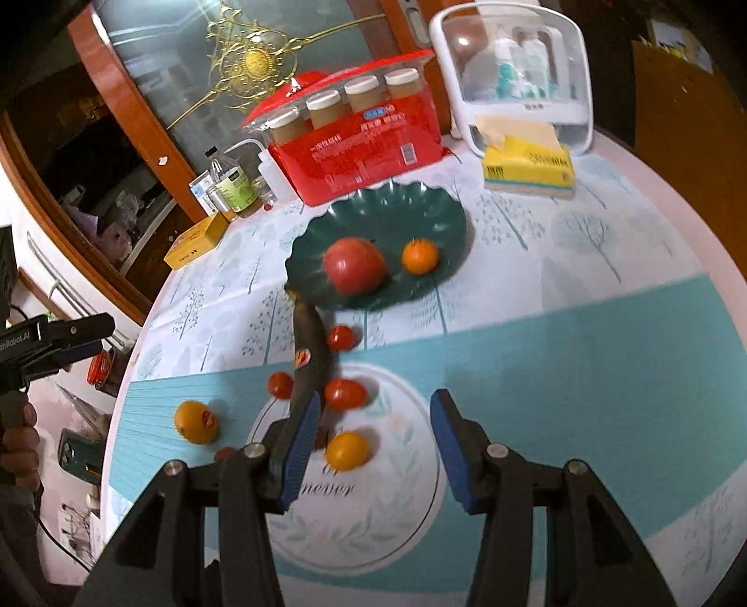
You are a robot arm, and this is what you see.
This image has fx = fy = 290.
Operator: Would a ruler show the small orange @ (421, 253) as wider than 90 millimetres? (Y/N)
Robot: N
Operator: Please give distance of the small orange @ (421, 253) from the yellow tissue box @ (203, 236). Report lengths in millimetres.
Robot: They're about 532 millimetres apart.
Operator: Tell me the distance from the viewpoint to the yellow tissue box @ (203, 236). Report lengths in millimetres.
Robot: Estimated at 551 millimetres.
